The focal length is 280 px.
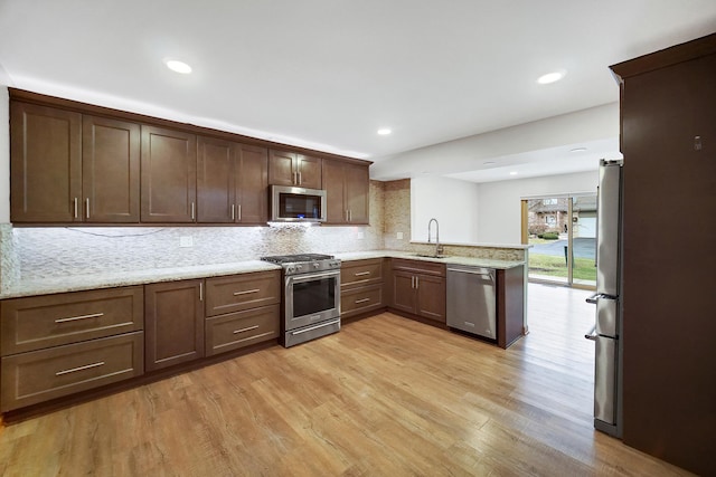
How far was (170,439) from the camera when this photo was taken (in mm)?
1837

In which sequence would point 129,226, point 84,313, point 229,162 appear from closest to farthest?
point 84,313 < point 129,226 < point 229,162

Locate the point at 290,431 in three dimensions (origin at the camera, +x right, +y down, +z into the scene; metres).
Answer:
(-0.46, 1.30, 1.91)

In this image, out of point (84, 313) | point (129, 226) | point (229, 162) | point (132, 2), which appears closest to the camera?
point (132, 2)

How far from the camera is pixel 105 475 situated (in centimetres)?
157

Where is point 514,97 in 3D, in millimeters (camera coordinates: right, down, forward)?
(1351, -1220, 2451)

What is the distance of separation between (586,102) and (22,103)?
15.3ft

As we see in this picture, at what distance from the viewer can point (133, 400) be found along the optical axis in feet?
7.43

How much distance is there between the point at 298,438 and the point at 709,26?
344 centimetres

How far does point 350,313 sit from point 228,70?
3102 millimetres

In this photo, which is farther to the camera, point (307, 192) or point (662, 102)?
point (307, 192)

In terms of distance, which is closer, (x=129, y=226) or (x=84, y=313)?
(x=84, y=313)

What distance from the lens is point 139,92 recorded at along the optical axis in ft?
7.65

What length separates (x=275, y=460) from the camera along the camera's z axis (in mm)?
1668

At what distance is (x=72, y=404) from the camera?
7.22ft

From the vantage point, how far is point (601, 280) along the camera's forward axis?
6.31 feet

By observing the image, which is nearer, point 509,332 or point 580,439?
point 580,439

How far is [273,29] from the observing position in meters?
1.61

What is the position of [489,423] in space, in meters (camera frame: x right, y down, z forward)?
(0.91, 1.29, 1.96)

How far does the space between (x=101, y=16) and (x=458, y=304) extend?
12.7ft

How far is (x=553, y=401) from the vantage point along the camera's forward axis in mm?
2207

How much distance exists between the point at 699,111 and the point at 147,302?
4.00 metres

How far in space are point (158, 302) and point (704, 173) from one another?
3.89m
